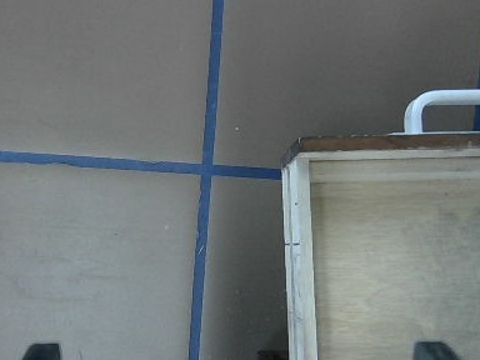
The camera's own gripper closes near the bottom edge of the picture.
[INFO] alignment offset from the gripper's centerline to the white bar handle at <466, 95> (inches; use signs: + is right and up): [+6.5, +2.5]
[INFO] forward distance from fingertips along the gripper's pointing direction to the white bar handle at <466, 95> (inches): 10.0
